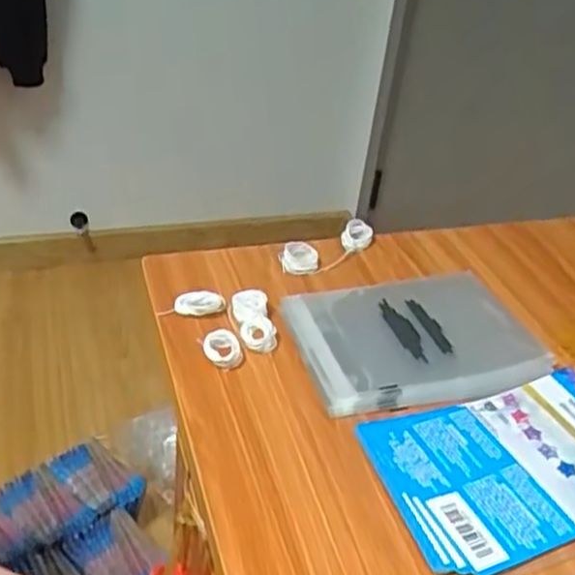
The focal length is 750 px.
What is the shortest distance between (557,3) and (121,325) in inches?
46.76

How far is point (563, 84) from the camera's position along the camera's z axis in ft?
5.704

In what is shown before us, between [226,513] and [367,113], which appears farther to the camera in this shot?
[367,113]

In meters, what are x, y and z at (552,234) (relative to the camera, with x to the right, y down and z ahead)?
(0.273, -0.055, 0.780)

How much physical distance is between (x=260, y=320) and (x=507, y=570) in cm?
25.4

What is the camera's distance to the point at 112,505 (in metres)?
1.238

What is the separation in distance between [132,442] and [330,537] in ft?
3.250

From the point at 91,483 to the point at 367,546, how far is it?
0.941 meters

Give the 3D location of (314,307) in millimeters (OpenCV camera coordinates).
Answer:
(23, 17, 647)

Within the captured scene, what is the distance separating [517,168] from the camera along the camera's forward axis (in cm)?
188.8

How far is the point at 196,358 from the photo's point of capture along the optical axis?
0.562 metres

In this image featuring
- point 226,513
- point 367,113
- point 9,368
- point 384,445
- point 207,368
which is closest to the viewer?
point 226,513

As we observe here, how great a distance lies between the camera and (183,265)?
2.223 feet

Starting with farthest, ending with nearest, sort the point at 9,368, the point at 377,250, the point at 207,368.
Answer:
1. the point at 9,368
2. the point at 377,250
3. the point at 207,368

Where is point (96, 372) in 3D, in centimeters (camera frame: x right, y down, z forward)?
(-44.0, 19.5, 171.5)

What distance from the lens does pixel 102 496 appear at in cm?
124.2

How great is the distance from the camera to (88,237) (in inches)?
79.36

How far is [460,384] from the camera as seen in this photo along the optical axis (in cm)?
57.0

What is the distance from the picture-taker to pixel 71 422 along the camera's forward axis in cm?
170.2

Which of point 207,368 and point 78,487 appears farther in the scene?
point 78,487

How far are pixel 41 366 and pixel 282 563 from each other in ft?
4.618

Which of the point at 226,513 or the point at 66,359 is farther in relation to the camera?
the point at 66,359

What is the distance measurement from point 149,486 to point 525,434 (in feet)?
3.195
